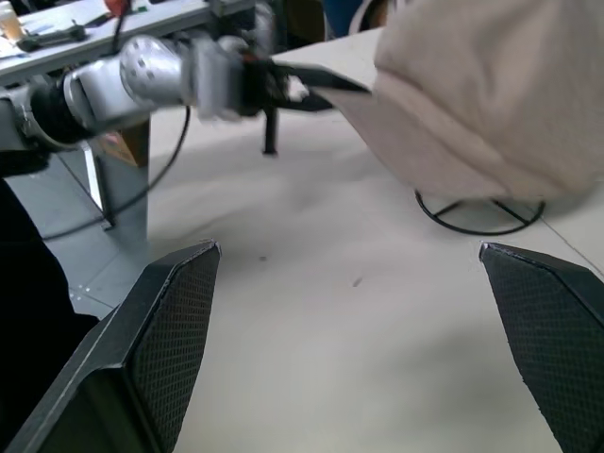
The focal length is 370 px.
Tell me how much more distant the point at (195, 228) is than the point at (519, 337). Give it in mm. Around 320 mm, I think.
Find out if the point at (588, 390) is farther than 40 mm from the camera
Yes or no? yes
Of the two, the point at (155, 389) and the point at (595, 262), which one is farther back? The point at (595, 262), it's more distant.
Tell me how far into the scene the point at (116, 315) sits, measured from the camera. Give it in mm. 64 mm or so.
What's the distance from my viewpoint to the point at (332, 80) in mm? Estimated at 302 mm.
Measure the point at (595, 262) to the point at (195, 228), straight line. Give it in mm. It comes to 369 mm.
